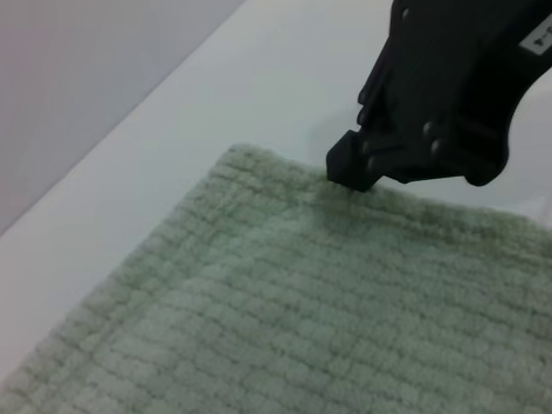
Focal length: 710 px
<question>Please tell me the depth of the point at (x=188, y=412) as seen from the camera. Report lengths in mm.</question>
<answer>253</answer>
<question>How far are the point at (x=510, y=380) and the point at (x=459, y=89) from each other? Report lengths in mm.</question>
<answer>97</answer>
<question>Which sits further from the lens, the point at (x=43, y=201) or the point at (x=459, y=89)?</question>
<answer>point at (x=43, y=201)</answer>
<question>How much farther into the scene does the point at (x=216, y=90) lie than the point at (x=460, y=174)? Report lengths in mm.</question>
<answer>171</answer>
